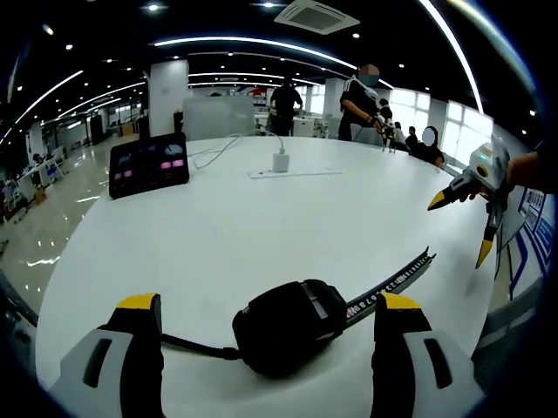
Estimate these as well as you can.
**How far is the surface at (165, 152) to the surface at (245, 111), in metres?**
0.779 m

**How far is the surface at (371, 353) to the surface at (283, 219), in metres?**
0.260 m

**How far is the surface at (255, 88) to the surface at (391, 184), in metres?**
6.129 m

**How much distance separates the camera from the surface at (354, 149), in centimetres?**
102.6 cm

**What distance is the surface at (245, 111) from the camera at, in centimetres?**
101.6 cm

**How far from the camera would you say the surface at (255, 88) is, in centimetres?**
509.0 cm

